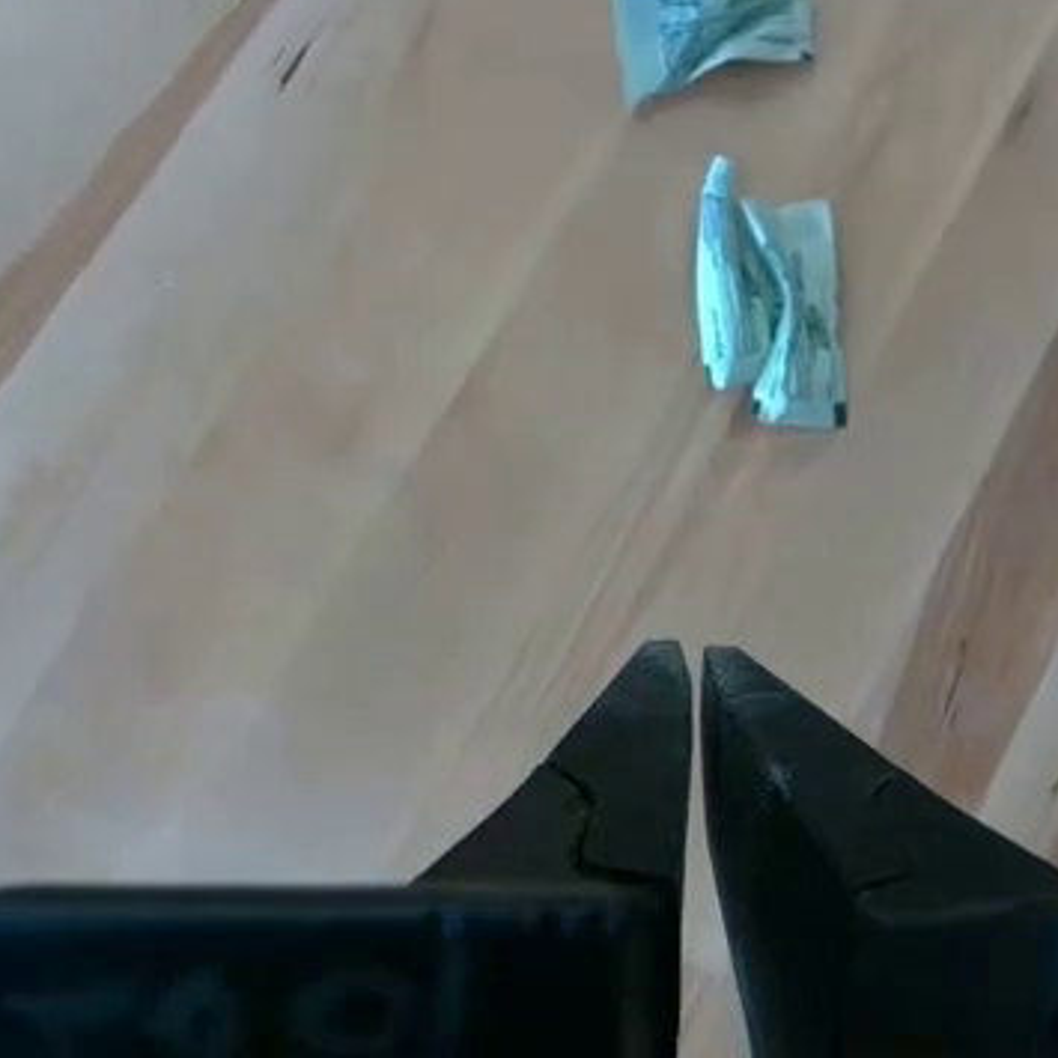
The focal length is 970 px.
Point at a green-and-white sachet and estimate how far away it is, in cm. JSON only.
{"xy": [689, 28], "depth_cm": 25.7}
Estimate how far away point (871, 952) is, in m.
0.06
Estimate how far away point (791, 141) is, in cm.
26.6
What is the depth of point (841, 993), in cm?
6.2
